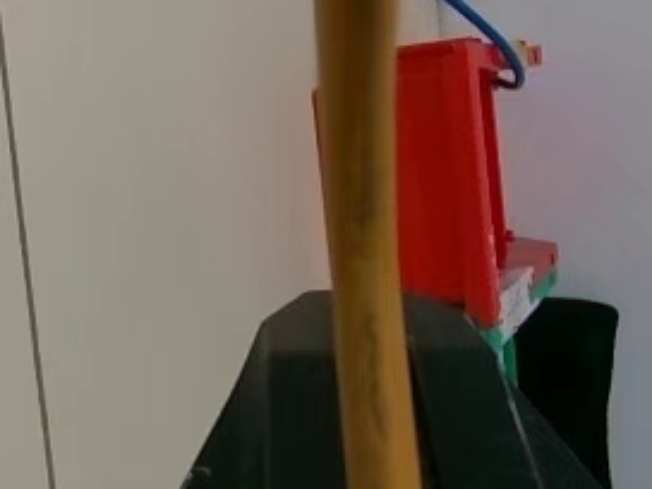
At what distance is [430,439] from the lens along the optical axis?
0.068m

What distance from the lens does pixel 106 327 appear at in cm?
29.4

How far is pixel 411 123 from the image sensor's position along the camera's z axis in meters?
0.411

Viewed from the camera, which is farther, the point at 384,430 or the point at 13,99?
the point at 13,99

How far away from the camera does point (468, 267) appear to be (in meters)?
0.412

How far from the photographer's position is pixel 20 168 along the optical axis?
0.256 m

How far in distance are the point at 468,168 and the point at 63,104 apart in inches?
7.44

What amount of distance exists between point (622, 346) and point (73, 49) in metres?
0.436

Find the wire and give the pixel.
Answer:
(466, 13)

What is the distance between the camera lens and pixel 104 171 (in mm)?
292

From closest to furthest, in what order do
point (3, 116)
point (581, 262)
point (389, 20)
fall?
point (389, 20) → point (3, 116) → point (581, 262)

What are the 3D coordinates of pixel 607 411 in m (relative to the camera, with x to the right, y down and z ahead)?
(0.172, 0.102, 0.594)

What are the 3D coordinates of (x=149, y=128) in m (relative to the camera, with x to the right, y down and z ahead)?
(-0.060, -0.040, 0.317)

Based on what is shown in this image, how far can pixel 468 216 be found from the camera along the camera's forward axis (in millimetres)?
408

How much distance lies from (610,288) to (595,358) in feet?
0.178

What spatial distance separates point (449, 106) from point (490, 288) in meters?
0.079

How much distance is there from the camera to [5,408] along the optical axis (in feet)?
0.823
